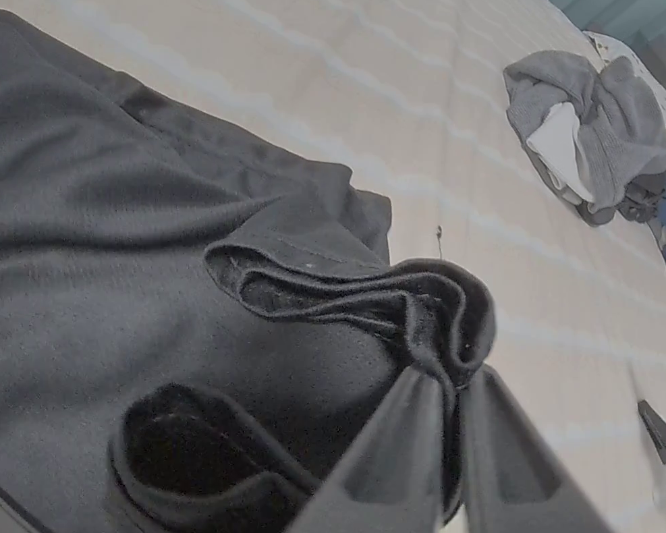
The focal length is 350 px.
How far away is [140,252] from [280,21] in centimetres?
18.7

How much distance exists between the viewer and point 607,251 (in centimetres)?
32.6

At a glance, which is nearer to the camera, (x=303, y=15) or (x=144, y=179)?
(x=144, y=179)

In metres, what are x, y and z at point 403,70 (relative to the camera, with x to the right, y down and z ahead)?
(0.052, -0.163, 0.260)

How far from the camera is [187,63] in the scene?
179 mm

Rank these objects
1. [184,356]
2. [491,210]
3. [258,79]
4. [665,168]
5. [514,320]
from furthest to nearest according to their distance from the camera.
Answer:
[665,168]
[491,210]
[514,320]
[258,79]
[184,356]

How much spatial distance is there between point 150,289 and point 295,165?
3.41 inches

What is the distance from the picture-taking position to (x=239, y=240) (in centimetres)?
14.4

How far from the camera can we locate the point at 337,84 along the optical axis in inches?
8.81

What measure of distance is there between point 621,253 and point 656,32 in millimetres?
1524

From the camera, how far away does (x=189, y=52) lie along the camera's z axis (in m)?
0.181

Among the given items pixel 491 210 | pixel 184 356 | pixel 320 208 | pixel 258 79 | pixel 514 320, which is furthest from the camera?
pixel 491 210

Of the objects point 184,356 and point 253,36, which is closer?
point 184,356

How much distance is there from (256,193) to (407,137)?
128 millimetres

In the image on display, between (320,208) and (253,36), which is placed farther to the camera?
(253,36)

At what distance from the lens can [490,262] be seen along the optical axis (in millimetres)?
234

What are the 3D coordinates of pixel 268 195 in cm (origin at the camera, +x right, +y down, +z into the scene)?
(-3.0, -3.1, 16.1)

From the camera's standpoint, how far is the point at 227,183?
159mm

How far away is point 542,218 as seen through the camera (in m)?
0.283

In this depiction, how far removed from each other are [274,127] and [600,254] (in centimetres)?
35.8

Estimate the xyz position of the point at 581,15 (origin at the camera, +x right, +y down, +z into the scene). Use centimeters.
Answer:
(100.4, -106.1, 97.3)

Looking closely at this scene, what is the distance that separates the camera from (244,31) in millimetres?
203

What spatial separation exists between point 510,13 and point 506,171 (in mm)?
450
